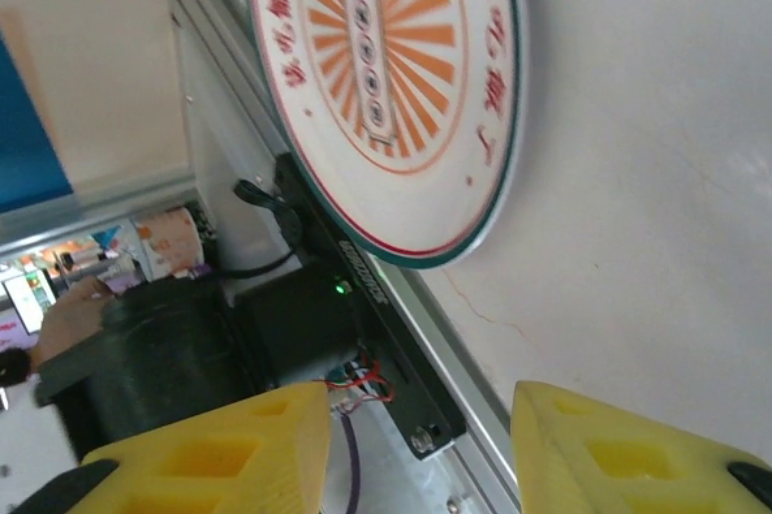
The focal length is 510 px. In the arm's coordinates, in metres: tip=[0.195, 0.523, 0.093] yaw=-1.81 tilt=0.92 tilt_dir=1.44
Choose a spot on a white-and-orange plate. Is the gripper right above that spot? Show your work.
White-and-orange plate: pixel (388, 13)
Spot straight below the gripper: (652, 260)
Error right in the image ~ -0.108 m
Error up in the image ~ 0.047 m
Image right, in the arm's axes = (cos(yaw), sin(yaw)) = (cos(-1.81), sin(-1.81)) = (-0.237, -0.972)
Image up, in the arm's axes = (-sin(yaw), cos(yaw)) = (0.972, -0.237)
Move = error right * image right + error up * image up = -0.108 * (-0.237, -0.972) + 0.047 * (0.972, -0.237) = (0.071, 0.094) m
Goal = tip + move = (0.195, 0.523) + (0.071, 0.094) = (0.266, 0.617) m
Length of the move = sqrt(0.071**2 + 0.094**2) = 0.118 m
Lined up (within 0.02 m)? 0.118 >= 0.02, so no
